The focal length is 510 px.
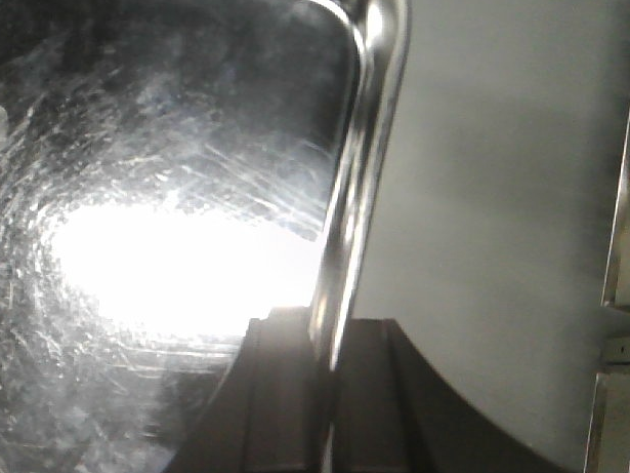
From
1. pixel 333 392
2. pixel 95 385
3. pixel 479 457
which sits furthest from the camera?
pixel 95 385

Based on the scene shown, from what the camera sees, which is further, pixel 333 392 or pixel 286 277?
pixel 286 277

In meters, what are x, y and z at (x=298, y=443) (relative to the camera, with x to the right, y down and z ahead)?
(-0.002, 0.032, 0.079)

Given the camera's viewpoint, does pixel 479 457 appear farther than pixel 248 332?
No

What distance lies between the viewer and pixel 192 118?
0.603ft

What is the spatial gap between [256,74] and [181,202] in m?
0.06

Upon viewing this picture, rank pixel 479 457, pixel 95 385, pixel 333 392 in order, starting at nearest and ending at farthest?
pixel 479 457
pixel 333 392
pixel 95 385

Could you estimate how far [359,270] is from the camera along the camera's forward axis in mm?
175

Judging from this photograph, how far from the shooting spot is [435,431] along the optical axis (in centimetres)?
7.2

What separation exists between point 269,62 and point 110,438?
0.14 meters

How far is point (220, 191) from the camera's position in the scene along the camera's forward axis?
185 mm

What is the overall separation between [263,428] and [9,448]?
0.14 metres

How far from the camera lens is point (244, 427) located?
0.08m

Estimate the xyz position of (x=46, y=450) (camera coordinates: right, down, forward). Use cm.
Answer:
(-8.9, 7.1, 17.4)

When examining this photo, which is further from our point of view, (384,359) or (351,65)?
(351,65)

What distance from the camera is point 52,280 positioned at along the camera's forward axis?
0.583ft

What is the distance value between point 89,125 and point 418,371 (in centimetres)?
14.8

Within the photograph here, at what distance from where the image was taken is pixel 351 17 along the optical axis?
0.18 meters

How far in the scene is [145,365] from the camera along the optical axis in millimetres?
177

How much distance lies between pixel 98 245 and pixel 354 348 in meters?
0.12

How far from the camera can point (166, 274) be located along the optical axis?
0.18 meters

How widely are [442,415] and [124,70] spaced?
16.3cm

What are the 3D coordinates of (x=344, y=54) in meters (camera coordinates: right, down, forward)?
(0.011, -0.065, 0.180)
